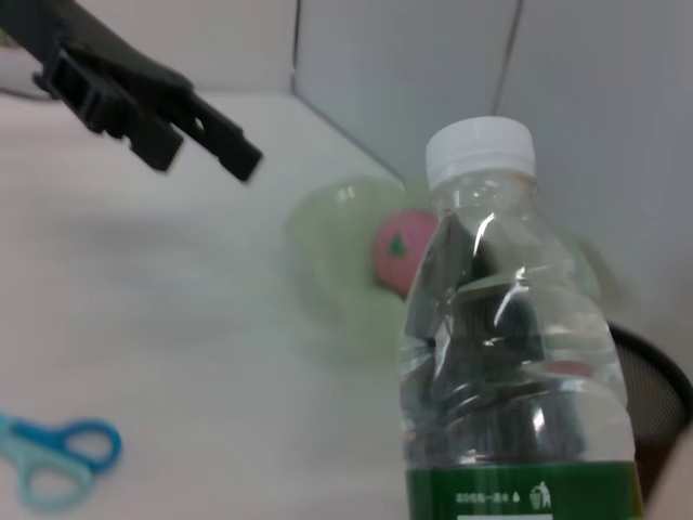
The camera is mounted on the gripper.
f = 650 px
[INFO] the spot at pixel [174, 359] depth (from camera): 40.6 cm
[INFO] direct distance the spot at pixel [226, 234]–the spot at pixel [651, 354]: 35.7 cm
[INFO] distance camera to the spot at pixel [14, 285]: 44.7 cm
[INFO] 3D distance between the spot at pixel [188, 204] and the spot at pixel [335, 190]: 14.8 cm
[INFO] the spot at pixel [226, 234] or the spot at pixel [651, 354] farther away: the spot at pixel [226, 234]
